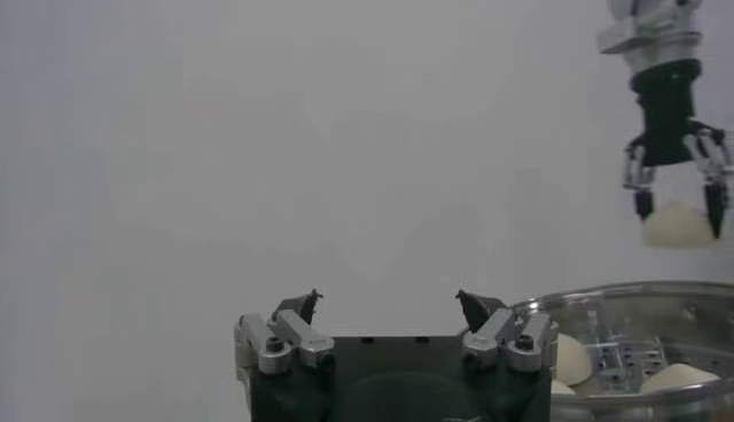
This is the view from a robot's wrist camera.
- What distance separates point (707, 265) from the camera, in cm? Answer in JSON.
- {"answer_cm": 75}
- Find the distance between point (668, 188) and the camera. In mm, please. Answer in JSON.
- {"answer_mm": 766}
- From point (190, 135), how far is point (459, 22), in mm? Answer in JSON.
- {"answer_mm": 512}
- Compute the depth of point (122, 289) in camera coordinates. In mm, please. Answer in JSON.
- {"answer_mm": 592}
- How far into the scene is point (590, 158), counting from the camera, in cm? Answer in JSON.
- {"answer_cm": 73}
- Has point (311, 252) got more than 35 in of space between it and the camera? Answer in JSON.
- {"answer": false}
